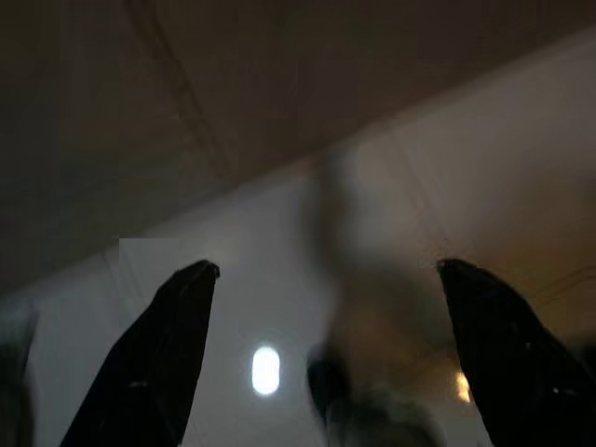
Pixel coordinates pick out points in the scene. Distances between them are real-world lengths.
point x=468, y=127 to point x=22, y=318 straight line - 0.886 m
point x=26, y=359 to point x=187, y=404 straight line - 0.671 m
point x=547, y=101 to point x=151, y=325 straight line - 0.972 m
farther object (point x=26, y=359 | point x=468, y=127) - Point x=468, y=127
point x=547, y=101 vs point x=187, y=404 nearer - Point x=187, y=404
